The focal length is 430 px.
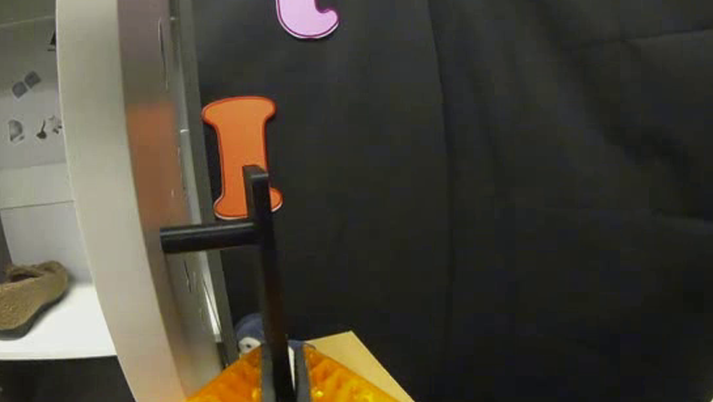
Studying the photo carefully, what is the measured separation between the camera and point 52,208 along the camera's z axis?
0.59 meters

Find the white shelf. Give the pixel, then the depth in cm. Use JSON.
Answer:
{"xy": [55, 333], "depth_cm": 41.8}

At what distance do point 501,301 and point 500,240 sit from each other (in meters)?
0.18

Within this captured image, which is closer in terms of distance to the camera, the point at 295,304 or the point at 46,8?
the point at 46,8

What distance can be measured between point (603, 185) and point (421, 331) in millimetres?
656

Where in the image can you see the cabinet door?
(114,77)

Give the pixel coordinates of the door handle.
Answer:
(264,261)

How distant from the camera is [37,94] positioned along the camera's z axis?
1.801 feet

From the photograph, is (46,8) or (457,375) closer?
(46,8)

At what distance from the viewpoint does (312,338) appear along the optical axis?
1.05 meters

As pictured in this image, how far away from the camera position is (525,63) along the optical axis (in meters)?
0.84

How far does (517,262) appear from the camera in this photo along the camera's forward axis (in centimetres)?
96.5

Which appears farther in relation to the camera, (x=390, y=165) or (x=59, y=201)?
(x=390, y=165)

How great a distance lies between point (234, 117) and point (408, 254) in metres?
0.57

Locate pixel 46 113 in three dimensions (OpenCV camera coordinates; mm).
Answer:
(-509, -163, 563)

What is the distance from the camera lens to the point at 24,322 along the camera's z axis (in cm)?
39.6

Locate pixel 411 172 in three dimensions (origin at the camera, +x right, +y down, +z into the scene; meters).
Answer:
(0.135, -0.078, 1.036)

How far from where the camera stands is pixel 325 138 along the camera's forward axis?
96.3 cm

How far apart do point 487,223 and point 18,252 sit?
101.1 centimetres

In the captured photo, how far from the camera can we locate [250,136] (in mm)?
862
